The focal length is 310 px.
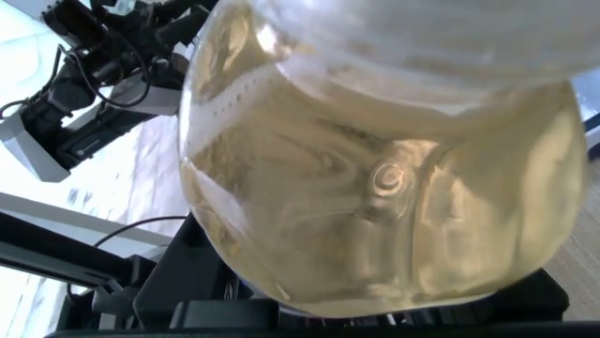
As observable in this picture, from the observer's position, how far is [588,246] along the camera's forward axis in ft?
0.935

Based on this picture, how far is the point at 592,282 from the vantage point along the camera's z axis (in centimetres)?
27.3

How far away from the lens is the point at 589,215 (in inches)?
11.57
